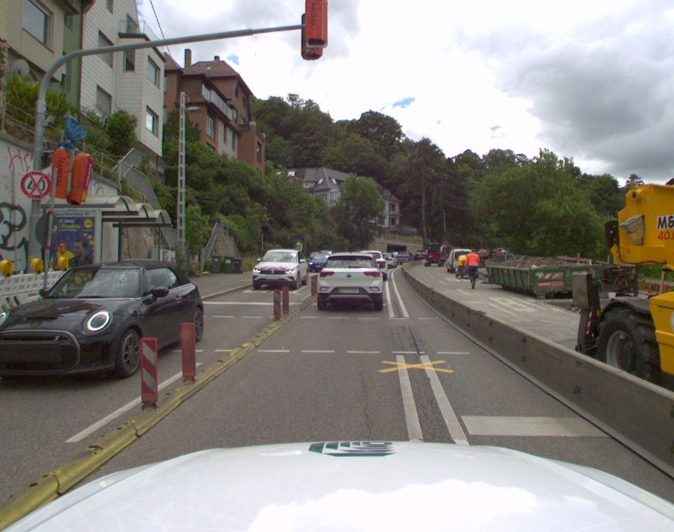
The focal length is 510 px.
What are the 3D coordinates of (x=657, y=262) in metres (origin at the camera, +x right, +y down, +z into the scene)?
(3.56, -0.04, 5.62)

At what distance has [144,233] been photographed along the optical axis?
20962 millimetres

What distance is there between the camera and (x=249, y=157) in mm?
60658

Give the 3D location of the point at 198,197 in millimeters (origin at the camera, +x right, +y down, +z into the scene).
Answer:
(-8223, -4068, 30463)

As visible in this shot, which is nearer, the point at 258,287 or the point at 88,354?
the point at 88,354

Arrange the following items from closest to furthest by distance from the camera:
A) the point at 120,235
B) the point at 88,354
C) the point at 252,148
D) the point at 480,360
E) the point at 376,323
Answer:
1. the point at 88,354
2. the point at 480,360
3. the point at 376,323
4. the point at 120,235
5. the point at 252,148

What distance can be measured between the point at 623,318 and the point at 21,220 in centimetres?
1306

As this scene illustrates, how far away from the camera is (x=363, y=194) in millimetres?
74756

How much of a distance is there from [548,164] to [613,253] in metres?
35.7

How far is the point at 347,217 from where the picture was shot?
77835 millimetres

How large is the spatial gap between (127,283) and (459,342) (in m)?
5.68

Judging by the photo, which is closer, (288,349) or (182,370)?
(182,370)

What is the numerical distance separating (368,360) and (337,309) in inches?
259

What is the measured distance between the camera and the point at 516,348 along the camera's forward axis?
6986mm

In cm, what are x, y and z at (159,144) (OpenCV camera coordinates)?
(-1274, -863, 3660)

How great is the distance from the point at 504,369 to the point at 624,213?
2.45 meters

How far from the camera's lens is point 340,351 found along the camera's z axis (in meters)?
7.96

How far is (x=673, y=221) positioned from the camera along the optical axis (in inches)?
213

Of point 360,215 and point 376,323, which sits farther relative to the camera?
point 360,215

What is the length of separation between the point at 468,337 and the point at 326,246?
50.9 metres

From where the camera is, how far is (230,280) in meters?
24.6

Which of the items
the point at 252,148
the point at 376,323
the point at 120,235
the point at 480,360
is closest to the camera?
the point at 480,360

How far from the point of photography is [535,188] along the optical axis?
39395mm
